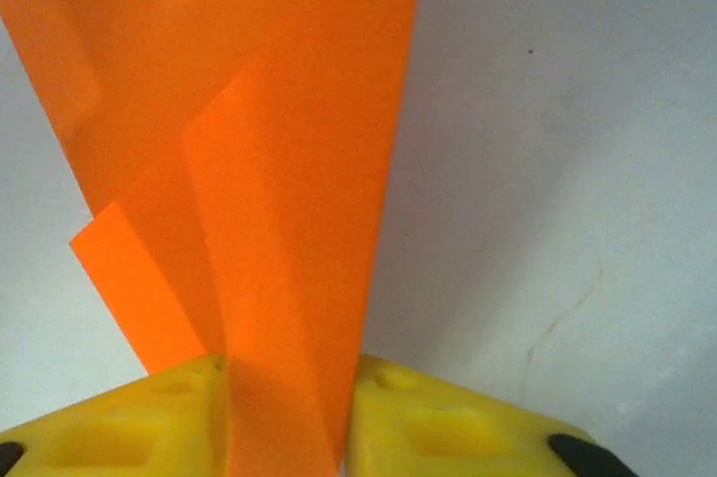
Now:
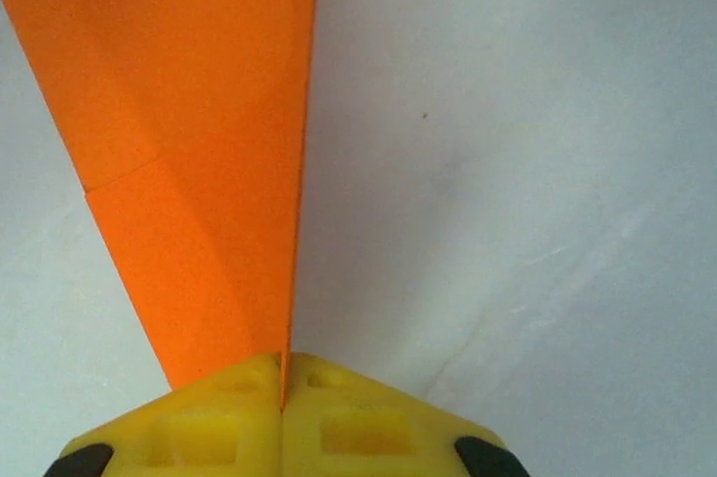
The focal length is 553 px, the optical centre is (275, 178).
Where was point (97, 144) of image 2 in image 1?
[199, 94]
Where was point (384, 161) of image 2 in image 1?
[483, 100]
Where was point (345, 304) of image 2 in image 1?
[441, 250]
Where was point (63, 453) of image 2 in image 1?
on the gripper
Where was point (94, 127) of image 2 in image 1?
[197, 78]
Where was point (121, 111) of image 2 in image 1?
[221, 61]
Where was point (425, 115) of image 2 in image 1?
[529, 50]
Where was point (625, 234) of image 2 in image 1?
out of view
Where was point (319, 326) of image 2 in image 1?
[414, 273]
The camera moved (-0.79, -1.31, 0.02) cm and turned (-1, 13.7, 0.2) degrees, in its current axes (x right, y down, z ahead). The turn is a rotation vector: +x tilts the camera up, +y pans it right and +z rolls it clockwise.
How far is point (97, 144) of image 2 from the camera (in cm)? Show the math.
Same point in image 1: (199, 94)
Lens distortion: small
Without the rotation = (199, 94) rotated by (1, -13.7, -0.2) degrees = (56, 79)
Shift in y = 79 − 144 = -65 px
Pixels from centre = 79 − 178 = -99 px
Depth = (focal length × move down − pixels from centre × move ahead) ÷ shift = (553 × (-1.31) − (-99) × 0.02) ÷ (-65) = (-724.43 − (-1.98)) ÷ (-65) = -722.45 ÷ (-65) = 11.1 cm
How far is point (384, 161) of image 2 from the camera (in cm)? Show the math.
Same point in image 1: (483, 100)
Lens distortion: small
Without the rotation = (483, 100) rotated by (1, -13.7, -0.2) degrees = (342, 94)
Shift in y = 94 − 161 = -67 px
Pixels from centre = 94 − 178 = -84 px
Depth = (focal length × move down − pixels from centre × move ahead) ÷ shift = (553 × (-1.31) − (-84) × 0.02) ÷ (-67) = (-724.43 − (-1.68)) ÷ (-67) = -722.75 ÷ (-67) = 10.8 cm
